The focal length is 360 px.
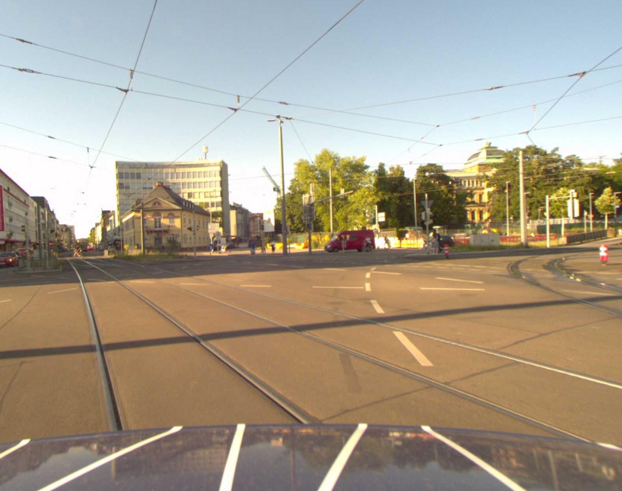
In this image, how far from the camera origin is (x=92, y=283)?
570 inches

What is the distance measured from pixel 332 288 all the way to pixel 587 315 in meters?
5.96

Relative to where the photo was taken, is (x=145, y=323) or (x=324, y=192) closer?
(x=145, y=323)

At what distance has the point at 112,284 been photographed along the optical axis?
45.5 feet

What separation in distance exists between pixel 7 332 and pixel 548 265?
20906mm

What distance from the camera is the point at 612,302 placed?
9.58 meters

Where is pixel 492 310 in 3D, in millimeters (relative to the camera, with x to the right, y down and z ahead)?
(3720, 1381, 8645)

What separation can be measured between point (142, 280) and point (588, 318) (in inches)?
574

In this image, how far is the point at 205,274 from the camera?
56.0 ft

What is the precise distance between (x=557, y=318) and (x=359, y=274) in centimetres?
865

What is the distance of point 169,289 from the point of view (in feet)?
39.7

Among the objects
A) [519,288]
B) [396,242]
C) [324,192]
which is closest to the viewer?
[519,288]

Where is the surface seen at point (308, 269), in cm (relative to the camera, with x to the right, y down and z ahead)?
(-37, 129, 1947)

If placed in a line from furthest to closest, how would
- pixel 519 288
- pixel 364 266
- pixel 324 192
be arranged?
pixel 324 192 → pixel 364 266 → pixel 519 288

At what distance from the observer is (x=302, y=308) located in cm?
878

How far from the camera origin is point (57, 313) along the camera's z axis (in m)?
7.93

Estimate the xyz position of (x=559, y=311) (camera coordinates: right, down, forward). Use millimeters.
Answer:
(4888, 1343, 8527)

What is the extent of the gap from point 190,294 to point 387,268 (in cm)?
1114

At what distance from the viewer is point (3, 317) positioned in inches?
293

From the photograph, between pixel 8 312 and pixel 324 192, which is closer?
pixel 8 312

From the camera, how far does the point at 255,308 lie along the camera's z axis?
27.7 feet

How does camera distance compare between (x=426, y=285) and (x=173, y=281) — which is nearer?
(x=426, y=285)

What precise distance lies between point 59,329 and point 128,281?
909 centimetres
